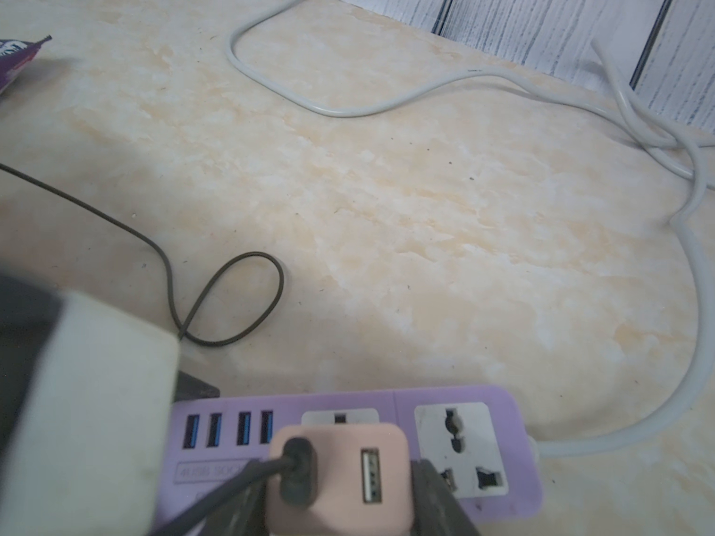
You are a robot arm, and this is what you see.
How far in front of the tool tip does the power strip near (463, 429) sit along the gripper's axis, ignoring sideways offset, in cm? About 3 cm.
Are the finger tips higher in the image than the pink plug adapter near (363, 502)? Yes.
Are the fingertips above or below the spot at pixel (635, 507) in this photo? In the photo, the fingertips are above the spot at pixel (635, 507).
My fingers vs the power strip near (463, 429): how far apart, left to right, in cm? Approximately 5 cm to the right.
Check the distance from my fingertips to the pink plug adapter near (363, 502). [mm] 18 mm in a straight line.
